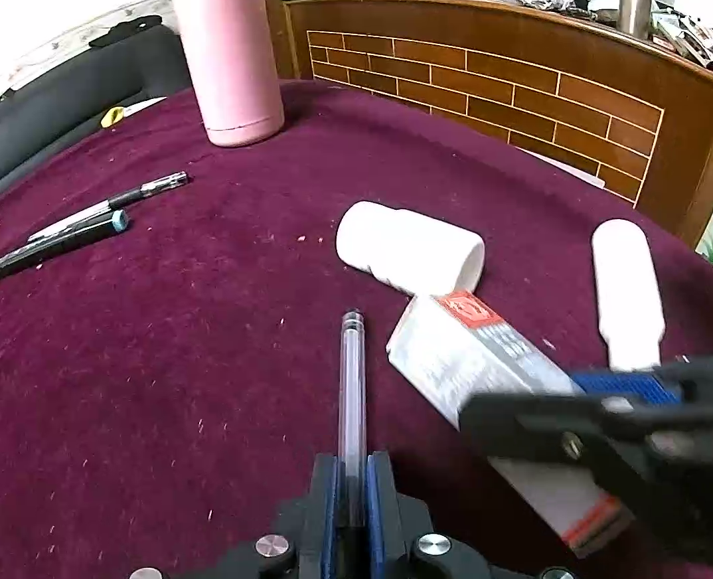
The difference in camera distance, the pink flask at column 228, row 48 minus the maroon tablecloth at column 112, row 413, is 11.3 centimeters.
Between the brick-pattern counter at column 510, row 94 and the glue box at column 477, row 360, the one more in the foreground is the glue box.
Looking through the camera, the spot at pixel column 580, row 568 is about 9.2 centimeters away.
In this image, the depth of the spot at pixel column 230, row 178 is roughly 27.6 centimeters.
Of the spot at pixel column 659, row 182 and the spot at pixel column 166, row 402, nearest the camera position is the spot at pixel column 166, row 402.
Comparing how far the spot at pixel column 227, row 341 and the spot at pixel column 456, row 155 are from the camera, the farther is the spot at pixel column 456, row 155.
